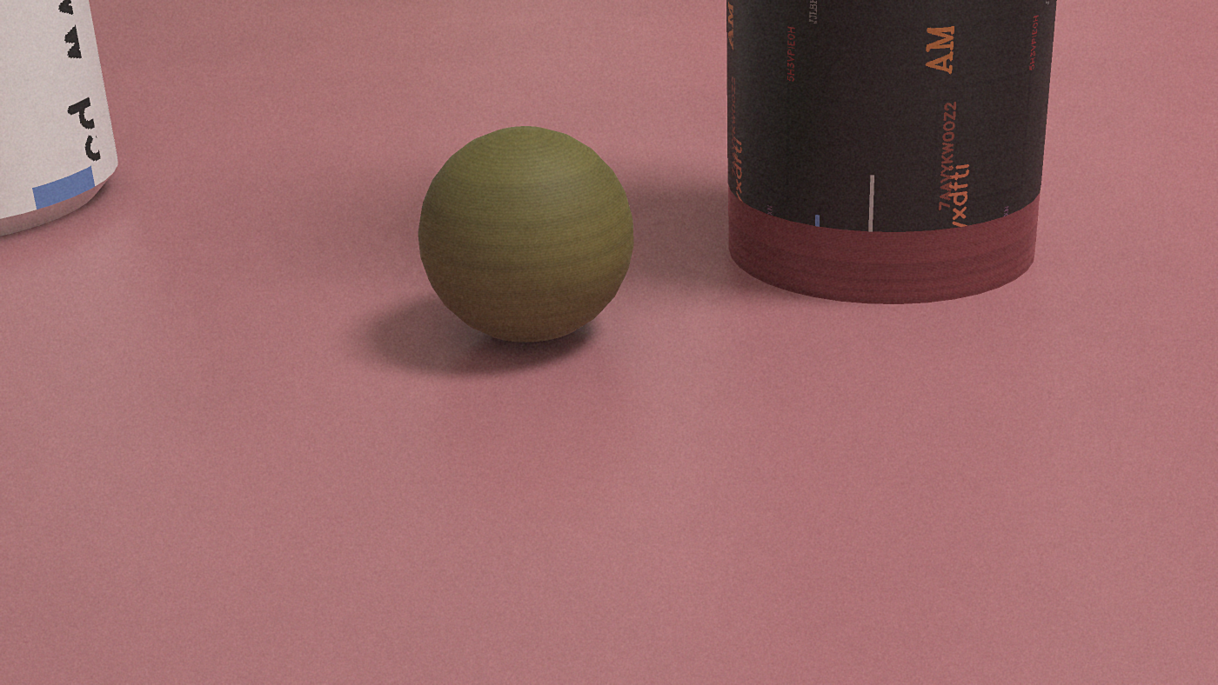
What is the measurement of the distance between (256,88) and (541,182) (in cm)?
23.7

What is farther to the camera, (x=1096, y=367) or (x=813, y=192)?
(x=813, y=192)

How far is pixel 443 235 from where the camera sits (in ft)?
0.854

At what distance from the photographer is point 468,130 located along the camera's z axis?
16.20 inches

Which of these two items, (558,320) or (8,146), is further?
(8,146)

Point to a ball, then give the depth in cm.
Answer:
(525, 234), 25.4 cm

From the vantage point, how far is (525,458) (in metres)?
0.237

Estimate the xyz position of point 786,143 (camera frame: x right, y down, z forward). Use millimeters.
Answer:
(34, -38, 285)

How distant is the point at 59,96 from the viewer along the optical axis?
1.126 feet

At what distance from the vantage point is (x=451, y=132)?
0.411m

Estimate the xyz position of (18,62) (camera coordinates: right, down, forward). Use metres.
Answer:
(-0.132, -0.063, 0.332)

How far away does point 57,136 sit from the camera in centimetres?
34.4

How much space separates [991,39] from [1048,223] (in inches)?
2.70

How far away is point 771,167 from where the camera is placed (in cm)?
28.9

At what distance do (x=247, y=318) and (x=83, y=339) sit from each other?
31 mm

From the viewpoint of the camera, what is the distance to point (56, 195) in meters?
0.347
